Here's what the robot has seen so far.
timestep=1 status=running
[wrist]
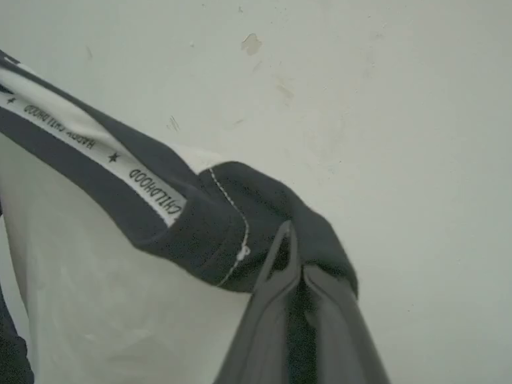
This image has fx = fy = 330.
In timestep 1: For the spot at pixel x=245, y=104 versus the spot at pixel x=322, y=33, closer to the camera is the spot at pixel x=322, y=33.
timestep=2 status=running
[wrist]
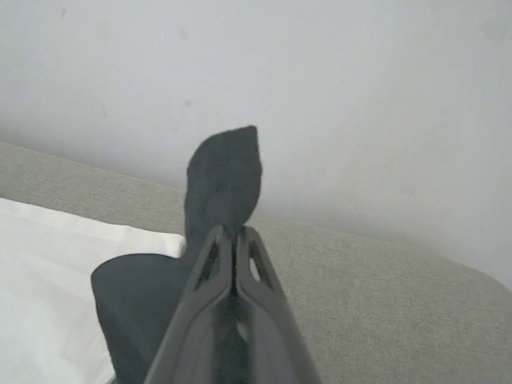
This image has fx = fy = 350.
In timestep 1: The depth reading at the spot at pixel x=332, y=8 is 28.0cm.
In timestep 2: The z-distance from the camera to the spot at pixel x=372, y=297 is 33.7cm.
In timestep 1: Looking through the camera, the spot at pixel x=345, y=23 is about 27.7cm away.
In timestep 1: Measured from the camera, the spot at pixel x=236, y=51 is 33.2cm away.
